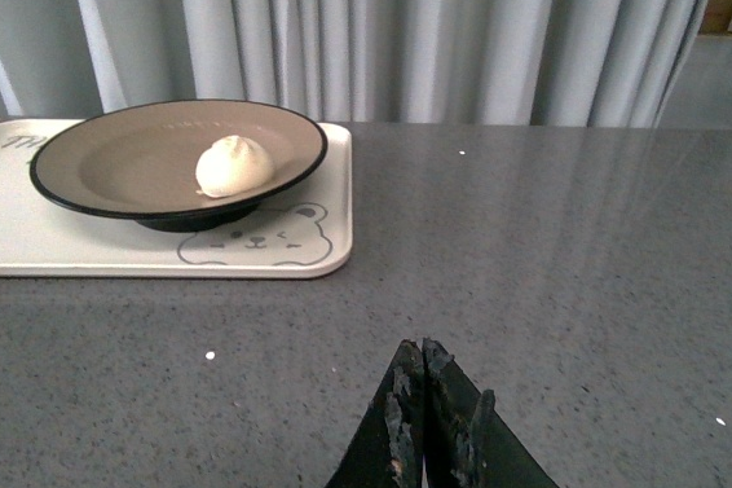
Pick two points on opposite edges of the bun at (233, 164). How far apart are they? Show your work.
Actual size ≈ 5.8 cm
Edges: (195, 176), (269, 154)
Size in pixels = sqrt((269 - 195)^2 + (176 - 154)^2) = 77 px
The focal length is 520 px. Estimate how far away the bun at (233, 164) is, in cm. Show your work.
Distance = focal length * actual size / size in pixels = 520 * 5.8 / 77 = 39.2 cm
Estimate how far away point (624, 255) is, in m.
0.399
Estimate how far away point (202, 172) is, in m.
0.387
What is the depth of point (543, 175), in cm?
52.6
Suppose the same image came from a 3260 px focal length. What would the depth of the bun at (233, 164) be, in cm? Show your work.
Distance = focal length * actual size / size in pixels = 3260 * 5.8 / 77 = 245.6 cm
